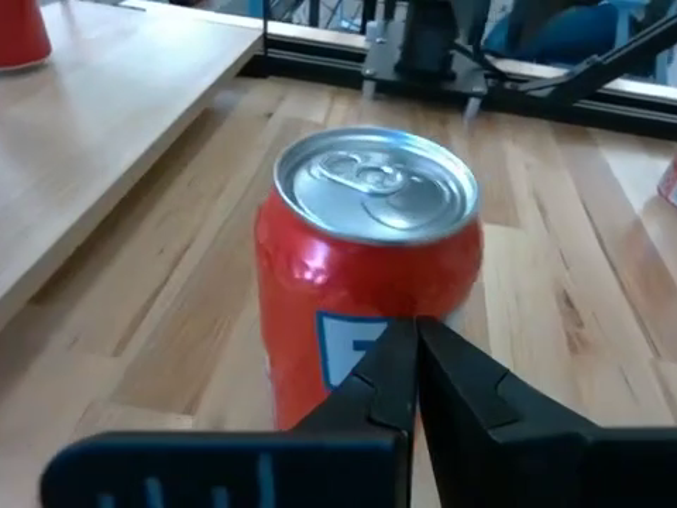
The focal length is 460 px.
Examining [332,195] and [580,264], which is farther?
[580,264]

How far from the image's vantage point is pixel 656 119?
44.3 centimetres

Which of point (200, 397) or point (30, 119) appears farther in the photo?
point (30, 119)

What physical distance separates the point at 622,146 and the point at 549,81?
0.098 meters

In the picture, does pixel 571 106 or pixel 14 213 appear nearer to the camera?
pixel 14 213

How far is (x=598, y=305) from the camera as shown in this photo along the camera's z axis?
26.1cm

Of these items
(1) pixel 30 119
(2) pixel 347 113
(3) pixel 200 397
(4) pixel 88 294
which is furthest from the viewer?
(2) pixel 347 113

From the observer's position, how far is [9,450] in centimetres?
18.2

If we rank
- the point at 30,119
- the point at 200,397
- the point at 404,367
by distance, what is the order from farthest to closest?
the point at 30,119 → the point at 200,397 → the point at 404,367

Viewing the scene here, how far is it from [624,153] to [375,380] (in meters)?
0.456

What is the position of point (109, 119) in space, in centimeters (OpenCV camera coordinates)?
(-14.1, -8.4, 29.5)

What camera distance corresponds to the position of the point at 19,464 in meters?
0.178

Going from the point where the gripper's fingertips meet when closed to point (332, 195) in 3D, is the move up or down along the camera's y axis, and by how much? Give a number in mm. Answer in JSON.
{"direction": "up", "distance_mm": 35}

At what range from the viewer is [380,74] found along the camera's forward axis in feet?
1.475

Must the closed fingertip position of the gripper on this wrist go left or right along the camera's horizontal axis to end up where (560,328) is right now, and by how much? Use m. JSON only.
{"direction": "right", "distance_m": 0.105}

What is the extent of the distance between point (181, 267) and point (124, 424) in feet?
0.307

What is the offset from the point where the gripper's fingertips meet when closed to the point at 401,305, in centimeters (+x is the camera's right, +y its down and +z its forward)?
(-0.4, -0.8, 0.1)

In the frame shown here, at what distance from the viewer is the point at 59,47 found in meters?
0.370

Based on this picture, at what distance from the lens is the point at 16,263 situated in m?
0.197

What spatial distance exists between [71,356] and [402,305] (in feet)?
0.573

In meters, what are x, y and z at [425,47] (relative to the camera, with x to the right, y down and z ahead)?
(0.085, -0.202, 0.441)

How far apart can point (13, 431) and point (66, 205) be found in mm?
101

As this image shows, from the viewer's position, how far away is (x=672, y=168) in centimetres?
34.6

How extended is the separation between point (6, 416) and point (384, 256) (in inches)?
7.05

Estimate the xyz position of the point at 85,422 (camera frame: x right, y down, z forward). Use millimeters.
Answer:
(-102, 68, 191)

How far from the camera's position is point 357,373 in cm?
7.4

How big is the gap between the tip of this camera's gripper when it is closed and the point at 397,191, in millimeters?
39
